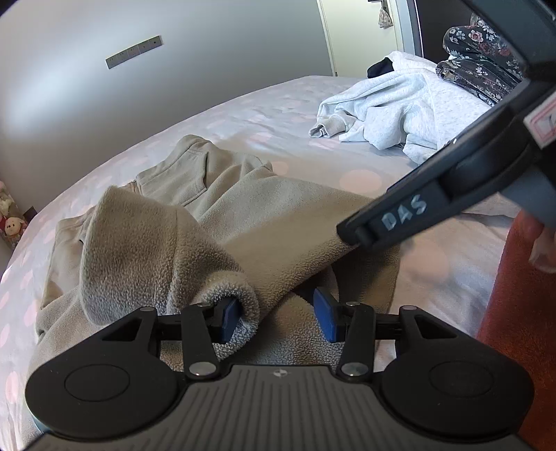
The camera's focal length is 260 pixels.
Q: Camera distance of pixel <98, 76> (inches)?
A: 48.5 in from the camera.
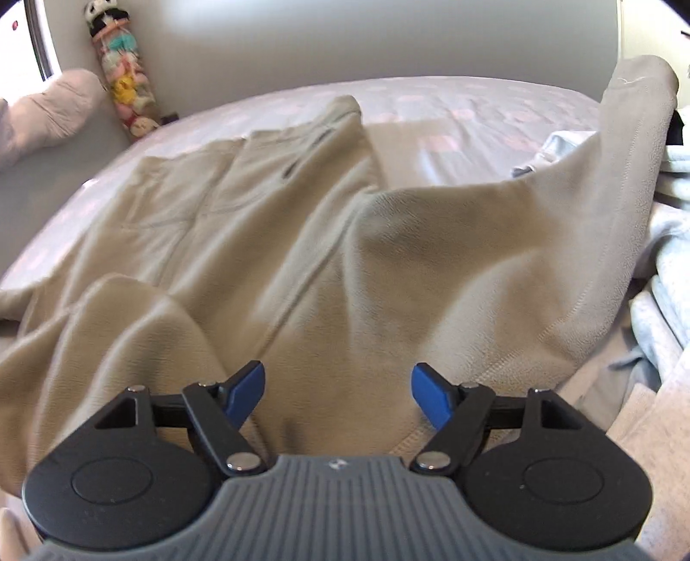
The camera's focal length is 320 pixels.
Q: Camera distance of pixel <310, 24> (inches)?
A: 51.6 in from the camera.
